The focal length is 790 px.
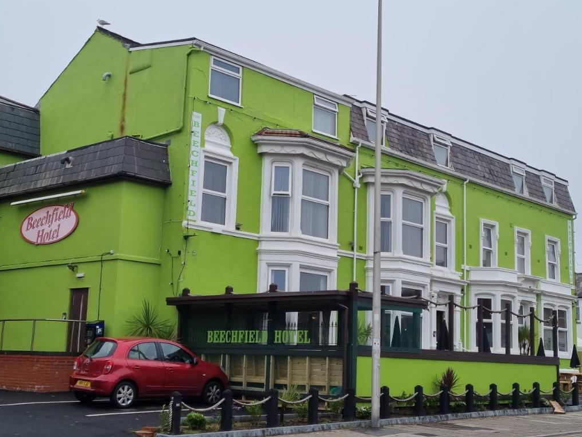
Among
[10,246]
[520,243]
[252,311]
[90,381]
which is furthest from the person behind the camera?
[520,243]

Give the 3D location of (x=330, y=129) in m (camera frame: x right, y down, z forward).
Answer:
(1.33, -2.97, 26.25)

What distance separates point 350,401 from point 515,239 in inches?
746

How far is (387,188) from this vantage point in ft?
87.4

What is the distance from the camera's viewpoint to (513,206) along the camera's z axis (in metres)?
34.1

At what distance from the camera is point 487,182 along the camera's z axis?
32490 millimetres

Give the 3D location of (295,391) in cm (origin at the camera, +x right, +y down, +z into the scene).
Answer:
(10, 378, 1733)

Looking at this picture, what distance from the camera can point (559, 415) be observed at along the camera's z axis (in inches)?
881

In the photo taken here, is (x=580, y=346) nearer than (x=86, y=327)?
No

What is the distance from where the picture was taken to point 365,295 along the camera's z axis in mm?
18182

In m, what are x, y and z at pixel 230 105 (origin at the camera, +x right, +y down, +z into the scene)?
(-1.78, -3.32, 23.10)

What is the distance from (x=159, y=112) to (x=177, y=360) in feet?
26.5

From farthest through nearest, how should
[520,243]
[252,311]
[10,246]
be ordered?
1. [520,243]
2. [10,246]
3. [252,311]

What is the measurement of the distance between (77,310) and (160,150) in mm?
4992

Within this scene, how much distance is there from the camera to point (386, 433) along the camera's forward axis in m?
16.0

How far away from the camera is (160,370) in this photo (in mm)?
17541

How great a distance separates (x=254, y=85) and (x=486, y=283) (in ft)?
43.0

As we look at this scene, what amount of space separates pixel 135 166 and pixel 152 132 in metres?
2.05

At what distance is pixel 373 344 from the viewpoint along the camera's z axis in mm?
16790

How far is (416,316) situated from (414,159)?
1034 cm

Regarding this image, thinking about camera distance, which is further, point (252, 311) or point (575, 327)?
point (575, 327)

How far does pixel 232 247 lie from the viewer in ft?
73.8

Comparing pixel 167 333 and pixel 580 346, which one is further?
pixel 580 346
